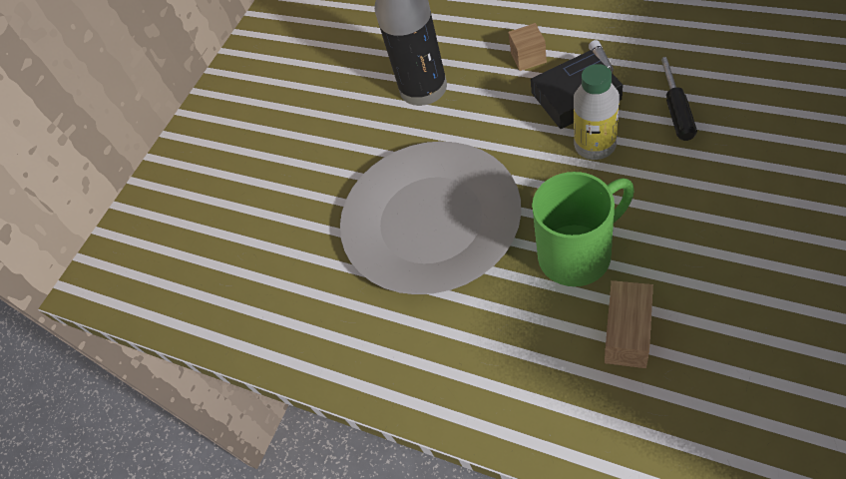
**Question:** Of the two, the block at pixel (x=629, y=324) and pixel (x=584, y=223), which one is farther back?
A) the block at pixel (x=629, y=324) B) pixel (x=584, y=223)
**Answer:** B

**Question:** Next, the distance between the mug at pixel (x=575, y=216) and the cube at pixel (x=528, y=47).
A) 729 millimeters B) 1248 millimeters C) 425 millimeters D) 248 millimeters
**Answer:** D

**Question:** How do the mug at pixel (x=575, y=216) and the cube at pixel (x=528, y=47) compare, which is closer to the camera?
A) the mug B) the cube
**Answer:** A

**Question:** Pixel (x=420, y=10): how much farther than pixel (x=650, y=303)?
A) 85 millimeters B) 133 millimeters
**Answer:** B

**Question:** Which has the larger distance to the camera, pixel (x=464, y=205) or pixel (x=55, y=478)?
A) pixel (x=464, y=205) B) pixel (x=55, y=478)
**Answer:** B

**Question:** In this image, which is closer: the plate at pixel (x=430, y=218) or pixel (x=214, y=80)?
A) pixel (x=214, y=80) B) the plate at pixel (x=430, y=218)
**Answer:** B

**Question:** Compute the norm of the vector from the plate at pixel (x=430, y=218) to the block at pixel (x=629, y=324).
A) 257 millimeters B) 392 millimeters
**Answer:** A

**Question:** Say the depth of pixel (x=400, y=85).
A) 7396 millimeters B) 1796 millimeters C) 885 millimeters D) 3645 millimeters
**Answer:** C

